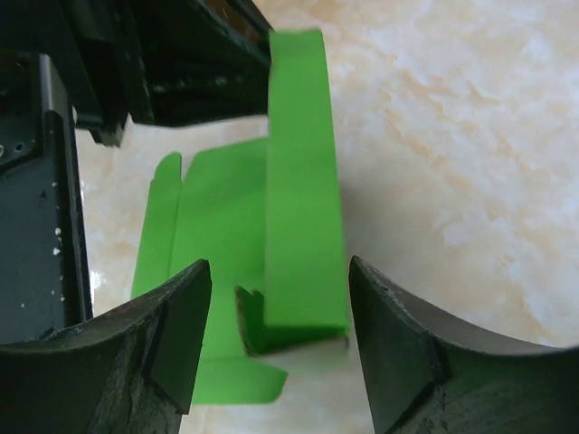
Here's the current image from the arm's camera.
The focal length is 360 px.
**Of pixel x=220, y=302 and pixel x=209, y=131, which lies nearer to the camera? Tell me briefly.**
Comparing pixel x=220, y=302 and pixel x=209, y=131, the smaller distance from the camera belongs to pixel x=220, y=302.

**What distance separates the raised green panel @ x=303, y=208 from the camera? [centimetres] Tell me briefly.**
Relative to the camera, the raised green panel @ x=303, y=208 sits at a depth of 11 centimetres.

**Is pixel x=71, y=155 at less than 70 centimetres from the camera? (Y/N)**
Y.

